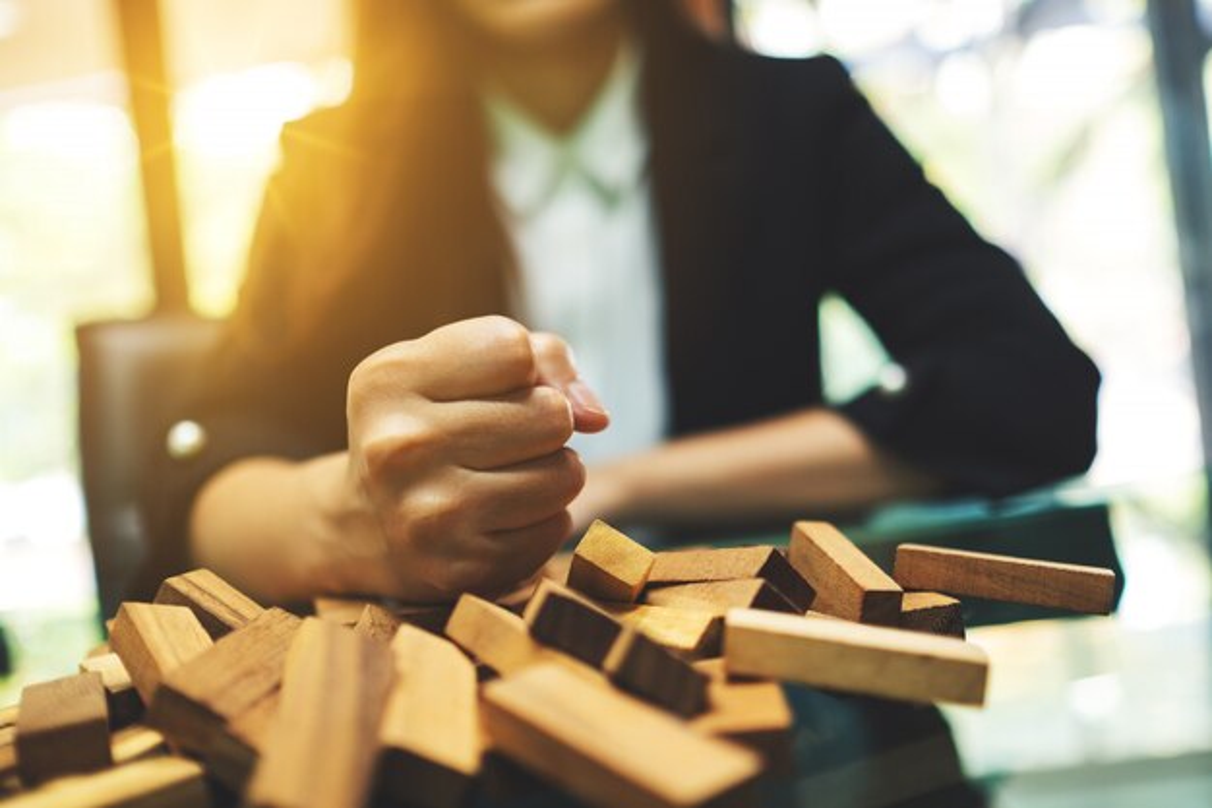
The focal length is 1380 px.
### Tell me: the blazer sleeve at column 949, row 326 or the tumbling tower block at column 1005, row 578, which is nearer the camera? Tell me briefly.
Going with the tumbling tower block.

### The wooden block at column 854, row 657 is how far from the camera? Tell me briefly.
15 inches from the camera.

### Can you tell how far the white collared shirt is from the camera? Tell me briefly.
40 inches or so.

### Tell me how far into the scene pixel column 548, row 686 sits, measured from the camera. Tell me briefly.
About 15 inches from the camera.

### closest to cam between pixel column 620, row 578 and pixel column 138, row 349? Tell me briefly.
Pixel column 620, row 578.

